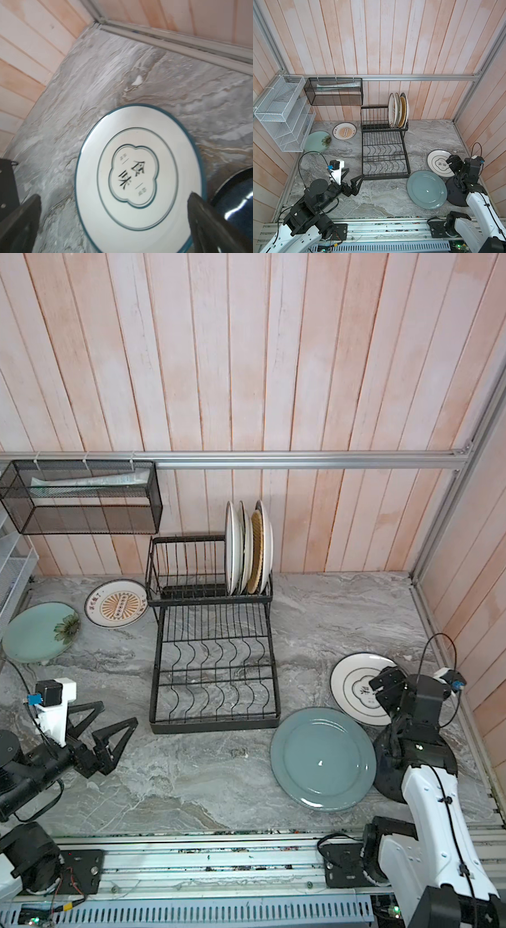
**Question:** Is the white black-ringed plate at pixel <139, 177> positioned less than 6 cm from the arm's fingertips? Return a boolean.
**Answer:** false

